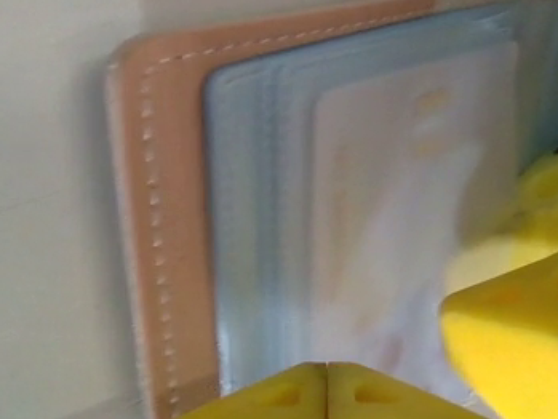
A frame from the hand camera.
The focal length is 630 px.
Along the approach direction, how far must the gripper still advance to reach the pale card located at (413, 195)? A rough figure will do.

3 centimetres

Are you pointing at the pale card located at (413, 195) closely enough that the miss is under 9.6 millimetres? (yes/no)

no

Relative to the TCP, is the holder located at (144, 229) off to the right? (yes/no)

no

